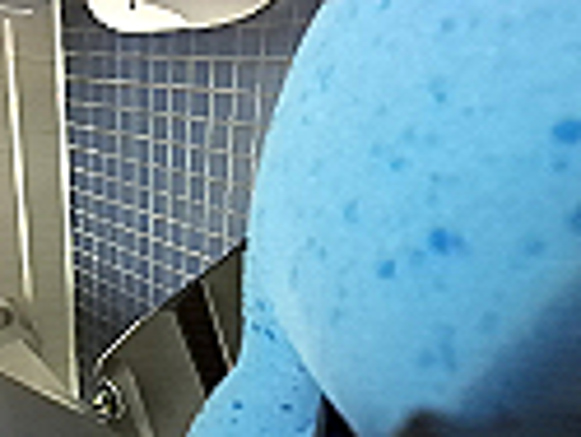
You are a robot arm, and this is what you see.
Prompt: Report the depth value at pixel (2, 350).
a: 94 cm
b: 319 cm
c: 174 cm
d: 586 cm
Response: a

Prompt: In terms of distance to the camera, which is greater: pixel (6, 239) or pixel (248, 58)?
a: pixel (248, 58)
b: pixel (6, 239)
Response: b

Prompt: I'd like the distance from the camera to pixel (216, 202).
a: 75 cm
b: 139 cm
Response: a

Prompt: From the camera, how far is pixel (202, 146)?
a: 75 cm
b: 131 cm
Response: a

Prompt: Find the distance between pixel (123, 39) and the camera.
a: 146 cm
b: 83 cm
Response: b

Prompt: In this picture, how far from the camera is pixel (58, 332)?
a: 175 cm
b: 69 cm
c: 110 cm
Response: c

